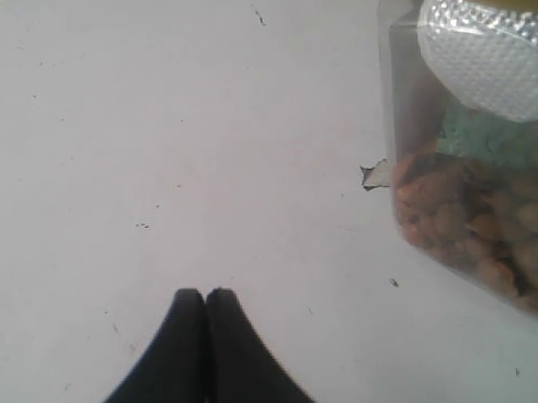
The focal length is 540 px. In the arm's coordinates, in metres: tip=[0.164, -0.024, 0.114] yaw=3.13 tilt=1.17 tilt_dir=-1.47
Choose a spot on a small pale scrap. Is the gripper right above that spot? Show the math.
Small pale scrap: pixel (379, 175)
Going straight down, the gripper lands: below the image
Error right in the image ≈ 0.071 m
Error up in the image ≈ 0.157 m
Image right, in the arm's axes = (cos(yaw), sin(yaw)) = (cos(3.13), sin(3.13)) = (-1.000, 0.012)
Image up, in the arm's axes = (-sin(yaw), cos(yaw)) = (-0.012, -1.000)
Move = error right × image right + error up × image up = 0.071 × (-1.000, 0.012) + 0.157 × (-0.012, -1.000) = (-0.073, -0.156) m
Target = tip + move = (0.164, -0.024) + (-0.073, -0.156) = (0.091, -0.180) m
Distance to move = √((-0.073)² + (-0.156)²) = 0.172 m
Lined up (within 0.02 m)? 0.172 ≥ 0.02, so no
